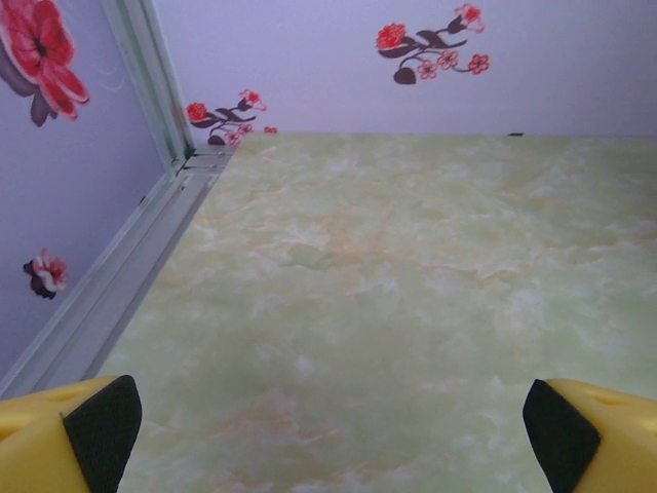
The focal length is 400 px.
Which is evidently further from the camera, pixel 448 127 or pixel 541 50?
pixel 448 127

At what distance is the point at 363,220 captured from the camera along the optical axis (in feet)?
1.164

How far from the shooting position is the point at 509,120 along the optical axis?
1.451ft

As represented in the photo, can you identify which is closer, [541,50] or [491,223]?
[491,223]

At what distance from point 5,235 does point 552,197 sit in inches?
17.89

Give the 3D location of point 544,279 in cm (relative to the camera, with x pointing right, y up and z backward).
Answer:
(15.7, -2.5, -29.2)

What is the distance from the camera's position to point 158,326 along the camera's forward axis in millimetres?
282

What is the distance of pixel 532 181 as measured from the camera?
1.260 feet

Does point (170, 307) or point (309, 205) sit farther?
point (309, 205)

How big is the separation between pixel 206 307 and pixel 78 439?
0.224 meters

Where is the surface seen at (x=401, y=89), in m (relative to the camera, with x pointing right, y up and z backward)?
(0.080, 0.170, -0.437)

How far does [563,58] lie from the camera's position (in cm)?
39.4

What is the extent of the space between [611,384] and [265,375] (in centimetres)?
20.3

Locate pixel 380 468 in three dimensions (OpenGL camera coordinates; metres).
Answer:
(0.027, -0.114, -0.205)

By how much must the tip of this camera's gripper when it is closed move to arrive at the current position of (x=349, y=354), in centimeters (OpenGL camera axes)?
(1.2, -3.9, -16.1)

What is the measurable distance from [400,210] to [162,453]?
25.8cm

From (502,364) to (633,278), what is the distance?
13.1cm

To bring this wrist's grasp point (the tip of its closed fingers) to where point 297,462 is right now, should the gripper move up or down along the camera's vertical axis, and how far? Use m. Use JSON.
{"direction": "down", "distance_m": 0.084}

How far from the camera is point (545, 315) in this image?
10.58 inches

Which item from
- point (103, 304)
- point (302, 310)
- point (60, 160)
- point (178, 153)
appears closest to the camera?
point (302, 310)

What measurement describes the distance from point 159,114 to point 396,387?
16.00 inches

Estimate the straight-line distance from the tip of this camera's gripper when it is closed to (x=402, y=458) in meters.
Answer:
0.144

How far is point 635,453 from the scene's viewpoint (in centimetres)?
6.2

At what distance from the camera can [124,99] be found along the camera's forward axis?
424mm

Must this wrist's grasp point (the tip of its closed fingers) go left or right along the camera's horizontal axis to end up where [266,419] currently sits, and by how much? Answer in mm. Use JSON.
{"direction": "left", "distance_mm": 36}

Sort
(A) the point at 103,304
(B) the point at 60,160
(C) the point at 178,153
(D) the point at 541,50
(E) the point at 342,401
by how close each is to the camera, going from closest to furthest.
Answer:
(E) the point at 342,401 < (A) the point at 103,304 < (B) the point at 60,160 < (D) the point at 541,50 < (C) the point at 178,153

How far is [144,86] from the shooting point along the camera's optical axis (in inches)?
17.41
